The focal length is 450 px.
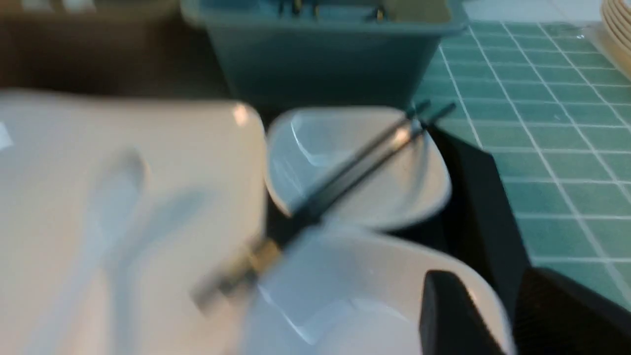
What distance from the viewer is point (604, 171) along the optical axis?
1.230 ft

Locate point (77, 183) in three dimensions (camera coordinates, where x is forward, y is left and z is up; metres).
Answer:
(0.377, 0.207, 0.002)

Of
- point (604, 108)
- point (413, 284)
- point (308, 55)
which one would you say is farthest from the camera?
point (604, 108)

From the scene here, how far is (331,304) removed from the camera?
27.0 centimetres

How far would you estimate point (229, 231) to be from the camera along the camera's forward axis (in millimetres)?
339

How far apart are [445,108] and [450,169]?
0.401 ft

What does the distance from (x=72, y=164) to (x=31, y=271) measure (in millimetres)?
96

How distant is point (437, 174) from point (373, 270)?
0.104 metres

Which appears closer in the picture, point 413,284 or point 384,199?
point 413,284

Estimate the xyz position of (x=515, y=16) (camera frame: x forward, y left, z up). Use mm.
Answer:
(642, -272, 242)

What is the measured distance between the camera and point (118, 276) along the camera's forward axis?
32.0cm

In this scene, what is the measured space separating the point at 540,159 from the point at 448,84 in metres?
0.156

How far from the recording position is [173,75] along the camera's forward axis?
15.53 inches

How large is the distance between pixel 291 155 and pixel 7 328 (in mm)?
226

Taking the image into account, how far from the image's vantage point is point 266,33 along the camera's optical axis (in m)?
0.332

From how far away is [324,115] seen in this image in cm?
35.9

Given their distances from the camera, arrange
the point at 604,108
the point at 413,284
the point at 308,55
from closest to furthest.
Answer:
1. the point at 413,284
2. the point at 308,55
3. the point at 604,108

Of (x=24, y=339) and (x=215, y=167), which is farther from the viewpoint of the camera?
(x=215, y=167)

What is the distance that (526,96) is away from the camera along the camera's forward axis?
47.8 cm

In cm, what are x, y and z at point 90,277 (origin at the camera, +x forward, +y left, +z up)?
(32.2, 16.8, -6.6)

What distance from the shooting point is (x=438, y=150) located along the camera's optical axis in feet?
1.149

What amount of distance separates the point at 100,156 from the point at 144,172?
0.041 m
